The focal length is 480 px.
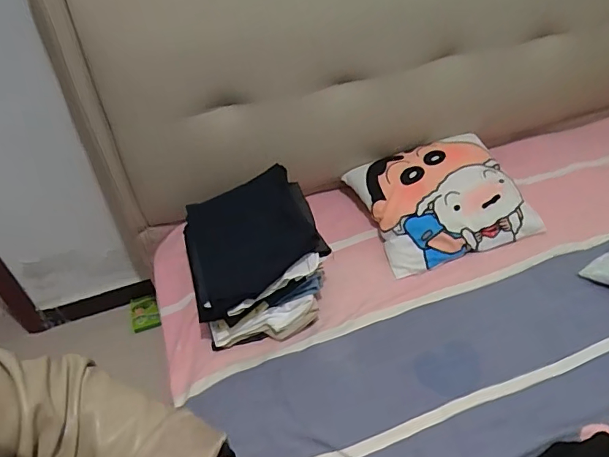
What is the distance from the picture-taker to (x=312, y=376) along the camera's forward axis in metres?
0.942

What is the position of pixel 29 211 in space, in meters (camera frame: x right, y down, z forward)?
(-0.820, -0.052, 1.419)

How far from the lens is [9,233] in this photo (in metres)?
1.466

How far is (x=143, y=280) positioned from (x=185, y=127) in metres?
0.642

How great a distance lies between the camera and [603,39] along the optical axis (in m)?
1.526

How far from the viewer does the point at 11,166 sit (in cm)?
130.9

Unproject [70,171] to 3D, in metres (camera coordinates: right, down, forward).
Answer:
(-0.638, -0.156, 1.298)

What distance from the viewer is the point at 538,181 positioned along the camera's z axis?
1.376 metres

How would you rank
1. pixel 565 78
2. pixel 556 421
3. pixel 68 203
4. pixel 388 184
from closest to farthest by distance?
pixel 556 421 < pixel 388 184 < pixel 68 203 < pixel 565 78

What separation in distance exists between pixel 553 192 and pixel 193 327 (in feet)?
3.511

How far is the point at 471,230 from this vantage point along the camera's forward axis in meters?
1.197

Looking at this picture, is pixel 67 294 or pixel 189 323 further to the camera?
pixel 67 294

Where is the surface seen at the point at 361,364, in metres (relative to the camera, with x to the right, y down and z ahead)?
(0.117, 0.281, 0.988)

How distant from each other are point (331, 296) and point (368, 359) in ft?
0.608

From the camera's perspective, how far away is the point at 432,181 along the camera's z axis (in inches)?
48.74

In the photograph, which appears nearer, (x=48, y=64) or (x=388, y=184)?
(x=48, y=64)

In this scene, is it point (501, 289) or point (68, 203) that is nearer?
point (501, 289)

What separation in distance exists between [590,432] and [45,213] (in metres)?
1.471

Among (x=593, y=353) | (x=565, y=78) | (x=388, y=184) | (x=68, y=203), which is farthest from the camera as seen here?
(x=565, y=78)

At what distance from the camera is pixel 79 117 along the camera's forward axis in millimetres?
1132

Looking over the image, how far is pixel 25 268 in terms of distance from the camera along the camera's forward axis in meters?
1.489

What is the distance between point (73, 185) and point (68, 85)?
0.390 m

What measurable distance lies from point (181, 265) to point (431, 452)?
74.0 centimetres
